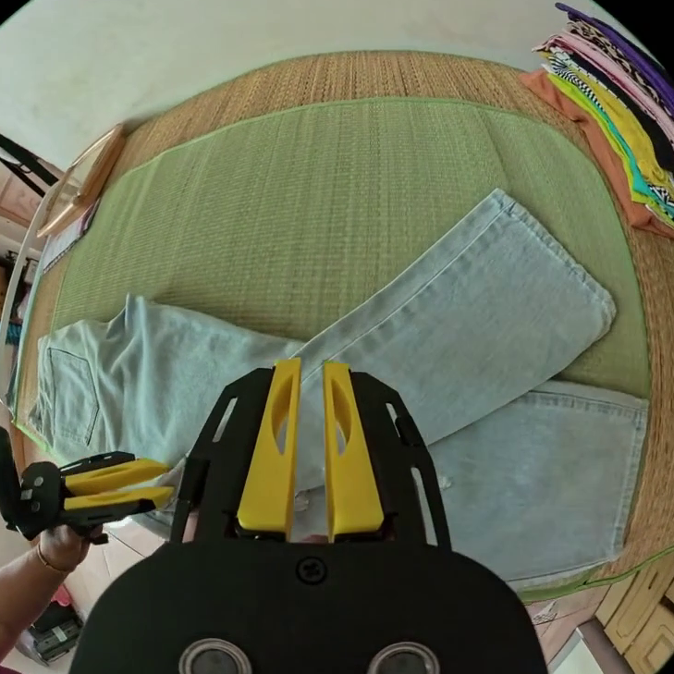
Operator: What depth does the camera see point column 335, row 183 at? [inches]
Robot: approximately 12in
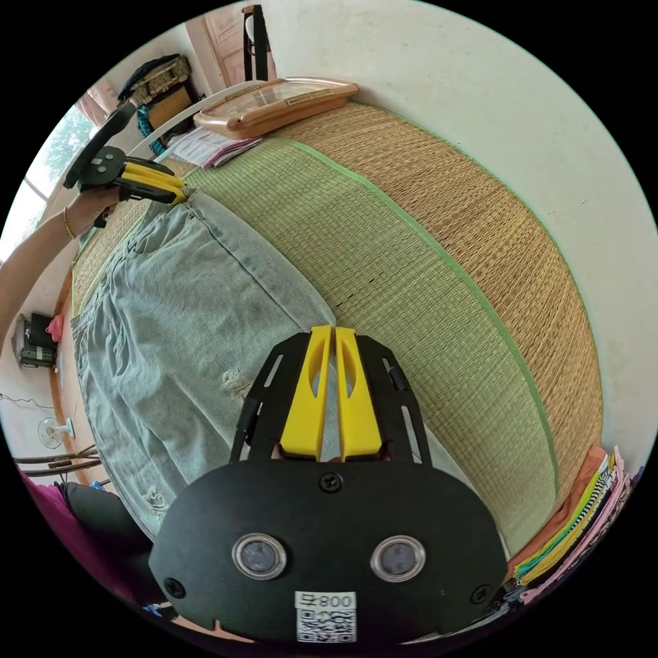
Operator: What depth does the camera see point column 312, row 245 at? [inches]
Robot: approximately 8in
